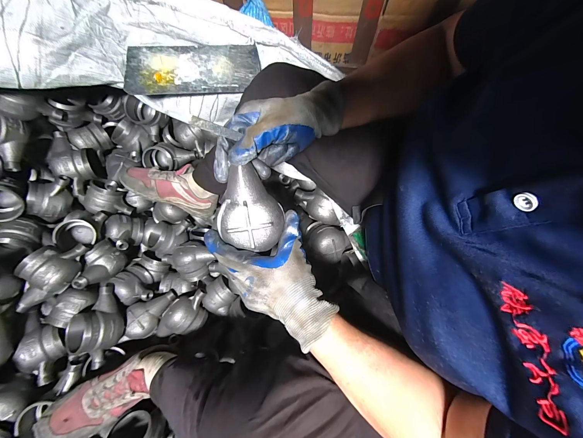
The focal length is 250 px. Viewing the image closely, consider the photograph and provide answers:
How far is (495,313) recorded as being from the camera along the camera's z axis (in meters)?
0.15

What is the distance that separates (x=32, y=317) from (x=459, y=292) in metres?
0.77

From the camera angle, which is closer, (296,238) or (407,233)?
(407,233)

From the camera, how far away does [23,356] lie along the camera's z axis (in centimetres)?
48.7

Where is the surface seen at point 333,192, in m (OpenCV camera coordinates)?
(0.073, -0.046, 0.450)

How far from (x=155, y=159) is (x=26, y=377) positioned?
54.0cm

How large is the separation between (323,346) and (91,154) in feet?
2.44

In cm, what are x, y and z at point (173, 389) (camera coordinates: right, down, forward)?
(-17.5, 25.3, 37.8)

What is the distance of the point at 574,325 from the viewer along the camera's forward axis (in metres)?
0.11

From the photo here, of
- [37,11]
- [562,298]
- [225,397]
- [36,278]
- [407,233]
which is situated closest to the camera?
[562,298]

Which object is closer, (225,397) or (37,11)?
(225,397)

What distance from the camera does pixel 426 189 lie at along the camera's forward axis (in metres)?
0.23

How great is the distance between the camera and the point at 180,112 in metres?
0.53

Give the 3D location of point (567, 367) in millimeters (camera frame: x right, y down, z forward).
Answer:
(133, 71, 122)

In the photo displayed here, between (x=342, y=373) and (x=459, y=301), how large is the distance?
0.15 metres

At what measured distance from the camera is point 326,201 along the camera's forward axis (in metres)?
0.53

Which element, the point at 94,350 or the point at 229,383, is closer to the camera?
the point at 229,383

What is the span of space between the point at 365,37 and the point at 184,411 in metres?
0.74

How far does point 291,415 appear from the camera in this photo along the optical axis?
25.8 cm

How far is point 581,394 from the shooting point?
0.12m

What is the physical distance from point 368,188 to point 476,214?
24.3 cm

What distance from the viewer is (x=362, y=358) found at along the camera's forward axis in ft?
0.86

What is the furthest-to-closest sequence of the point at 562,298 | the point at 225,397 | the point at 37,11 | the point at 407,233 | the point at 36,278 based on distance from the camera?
the point at 36,278, the point at 37,11, the point at 225,397, the point at 407,233, the point at 562,298
